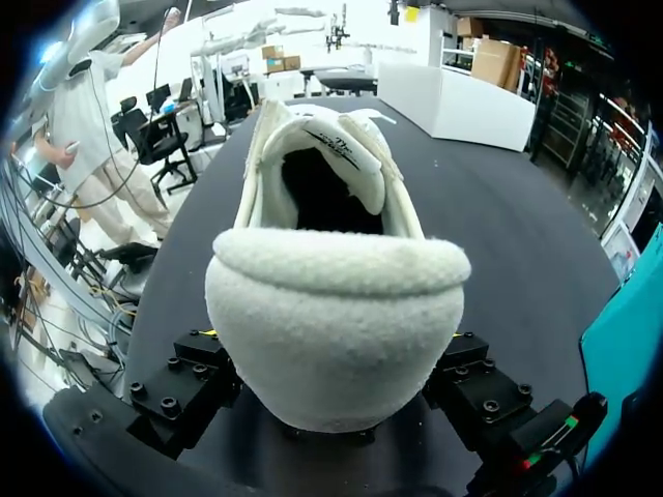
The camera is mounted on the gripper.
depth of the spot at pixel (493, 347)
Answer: 0.11 meters
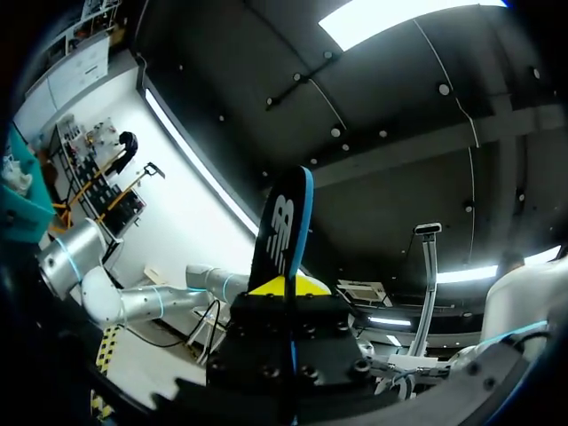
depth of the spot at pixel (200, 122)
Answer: 2.73 meters
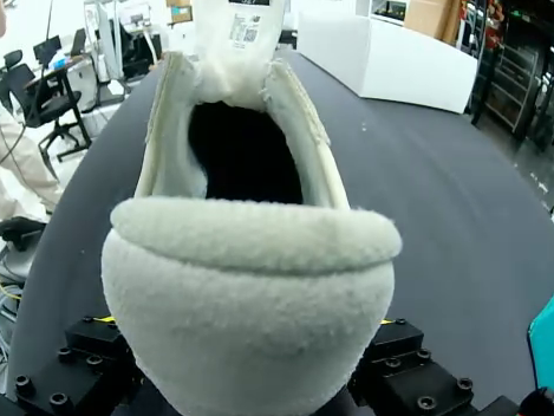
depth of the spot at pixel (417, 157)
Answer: 0.26 meters
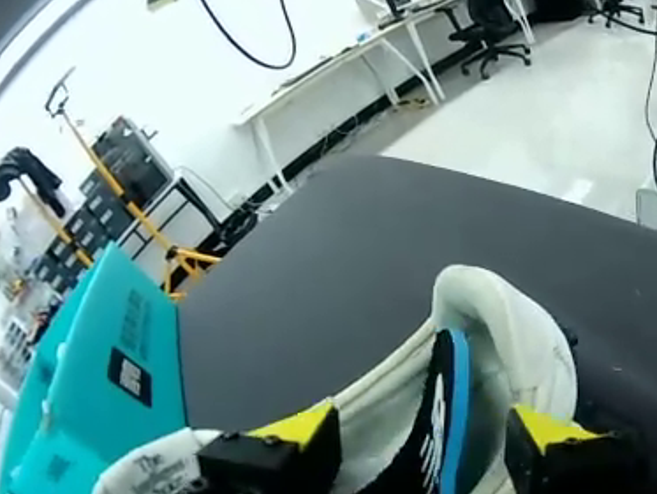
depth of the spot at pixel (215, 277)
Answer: 0.57 meters
